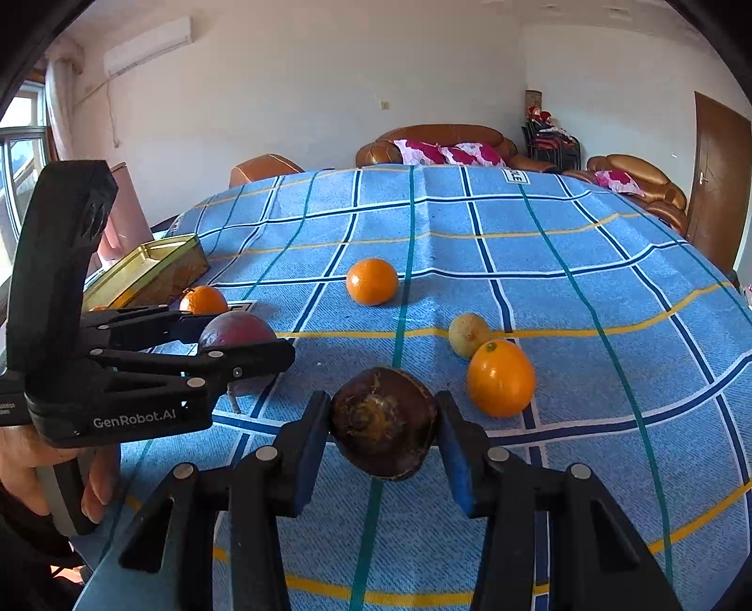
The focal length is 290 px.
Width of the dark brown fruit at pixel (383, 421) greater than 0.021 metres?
yep

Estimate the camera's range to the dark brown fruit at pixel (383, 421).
9.5 centimetres

